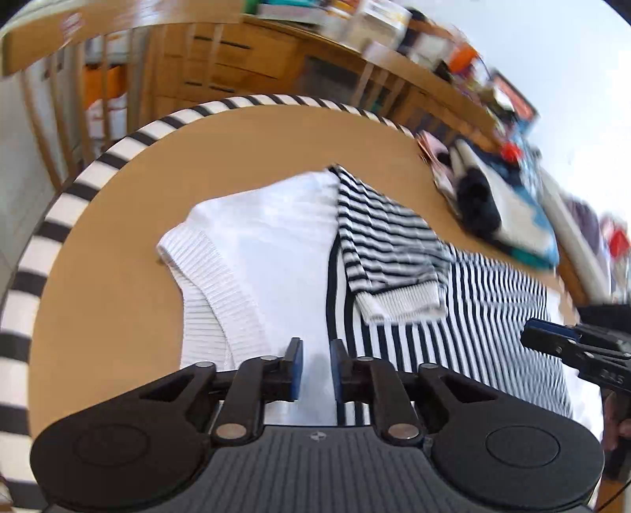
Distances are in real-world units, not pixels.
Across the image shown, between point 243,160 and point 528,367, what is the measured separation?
39.5cm

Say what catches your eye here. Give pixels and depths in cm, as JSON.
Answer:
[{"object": "tan table", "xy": [118, 237], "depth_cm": 16.7}]

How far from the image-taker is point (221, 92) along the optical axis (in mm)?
706

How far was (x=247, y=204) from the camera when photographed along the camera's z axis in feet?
0.735

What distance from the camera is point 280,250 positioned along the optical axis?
0.217 metres

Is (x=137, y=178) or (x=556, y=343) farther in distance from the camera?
(x=137, y=178)

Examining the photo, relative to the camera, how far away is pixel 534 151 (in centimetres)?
122.9

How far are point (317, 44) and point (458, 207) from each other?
22.94 inches

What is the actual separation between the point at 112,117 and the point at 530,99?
6.064 feet

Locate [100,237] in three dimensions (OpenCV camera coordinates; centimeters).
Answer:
(-15.0, -2.6, 16.0)

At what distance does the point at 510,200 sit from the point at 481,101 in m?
0.600

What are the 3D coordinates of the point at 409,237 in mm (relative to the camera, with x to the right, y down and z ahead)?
(92, -38, 288)

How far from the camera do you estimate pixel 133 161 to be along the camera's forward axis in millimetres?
209

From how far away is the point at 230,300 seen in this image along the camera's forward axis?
17.6 centimetres

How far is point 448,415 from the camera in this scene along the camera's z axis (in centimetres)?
6.4

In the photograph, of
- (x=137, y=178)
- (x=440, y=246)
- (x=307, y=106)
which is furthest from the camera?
(x=307, y=106)

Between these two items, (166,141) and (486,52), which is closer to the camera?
(166,141)

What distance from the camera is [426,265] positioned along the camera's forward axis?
274mm
